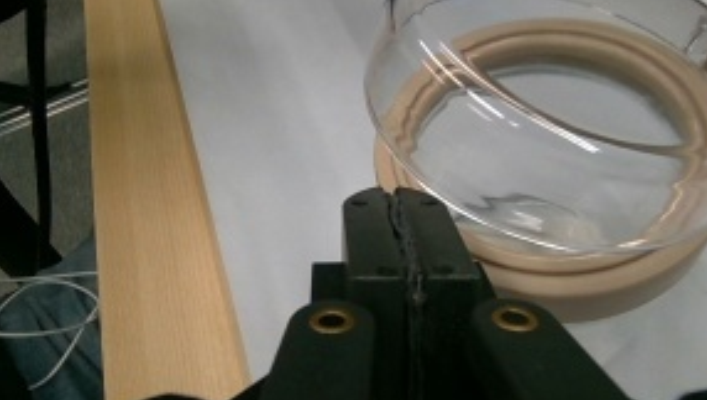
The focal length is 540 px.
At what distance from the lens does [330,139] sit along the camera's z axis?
25.8cm

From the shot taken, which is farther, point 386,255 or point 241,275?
point 241,275

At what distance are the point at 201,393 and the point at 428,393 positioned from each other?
0.161m

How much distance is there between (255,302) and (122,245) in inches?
3.41

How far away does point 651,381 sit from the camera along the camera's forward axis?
0.179 m

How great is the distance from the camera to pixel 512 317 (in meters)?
0.072

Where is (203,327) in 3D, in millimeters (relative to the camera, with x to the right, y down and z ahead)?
(-65, 55, 230)

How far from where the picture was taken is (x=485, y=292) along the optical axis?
0.269ft

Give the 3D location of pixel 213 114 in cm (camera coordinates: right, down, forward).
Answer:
(-7.4, -4.5, 28.1)

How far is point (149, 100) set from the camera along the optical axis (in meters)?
0.310

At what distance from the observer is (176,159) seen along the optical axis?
284 millimetres

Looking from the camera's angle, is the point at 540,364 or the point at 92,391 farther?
the point at 92,391

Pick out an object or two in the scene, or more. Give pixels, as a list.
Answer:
- transparent domed lid [572,119]
- matte tan collar [609,267]

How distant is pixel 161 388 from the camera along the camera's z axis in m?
0.219

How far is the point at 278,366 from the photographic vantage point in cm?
6.3

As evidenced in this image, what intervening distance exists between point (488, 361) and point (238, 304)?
171 mm

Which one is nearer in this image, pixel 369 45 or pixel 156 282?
pixel 156 282

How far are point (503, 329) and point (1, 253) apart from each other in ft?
1.669
